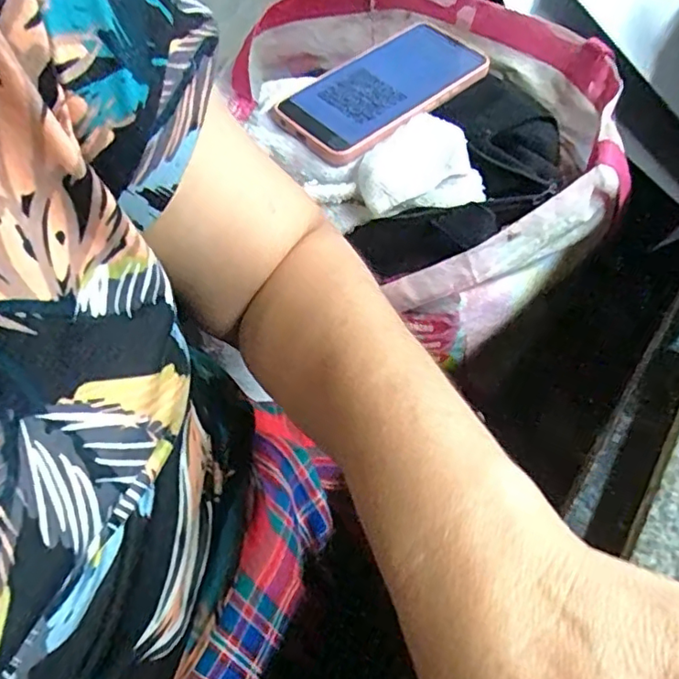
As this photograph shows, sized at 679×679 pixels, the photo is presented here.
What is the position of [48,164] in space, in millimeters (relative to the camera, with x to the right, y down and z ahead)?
(-95, -57, 187)

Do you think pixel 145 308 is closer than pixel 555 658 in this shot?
No

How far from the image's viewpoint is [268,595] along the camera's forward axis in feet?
1.027

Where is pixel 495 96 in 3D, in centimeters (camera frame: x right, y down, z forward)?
(12.0, -18.7, 44.5)

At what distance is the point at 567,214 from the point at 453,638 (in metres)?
0.312

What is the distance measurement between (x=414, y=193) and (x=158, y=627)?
28.3 cm

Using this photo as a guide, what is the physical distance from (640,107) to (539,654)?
2.466 ft

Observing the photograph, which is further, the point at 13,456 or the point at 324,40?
the point at 324,40

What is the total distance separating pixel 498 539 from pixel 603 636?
0.031 metres

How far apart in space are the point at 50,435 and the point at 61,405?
1.1cm

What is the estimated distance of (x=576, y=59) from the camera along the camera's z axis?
46.5 cm

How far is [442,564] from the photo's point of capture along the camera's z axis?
0.151 m

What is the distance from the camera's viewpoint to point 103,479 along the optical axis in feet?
0.723

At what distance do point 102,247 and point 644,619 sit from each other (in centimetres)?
20.2

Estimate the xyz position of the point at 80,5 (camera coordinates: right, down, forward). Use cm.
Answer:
(-8.5, -10.9, 18.9)

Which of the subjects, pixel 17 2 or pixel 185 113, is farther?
pixel 185 113

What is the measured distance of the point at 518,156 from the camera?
1.342 ft

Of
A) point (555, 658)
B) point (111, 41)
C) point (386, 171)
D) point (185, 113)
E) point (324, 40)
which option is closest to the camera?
point (555, 658)

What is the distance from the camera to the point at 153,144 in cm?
21.6

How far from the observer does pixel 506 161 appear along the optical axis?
405 millimetres

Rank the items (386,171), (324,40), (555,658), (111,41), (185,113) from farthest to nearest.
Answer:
(324,40), (386,171), (185,113), (111,41), (555,658)

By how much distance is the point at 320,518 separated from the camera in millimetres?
372

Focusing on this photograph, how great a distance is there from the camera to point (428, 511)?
162 millimetres
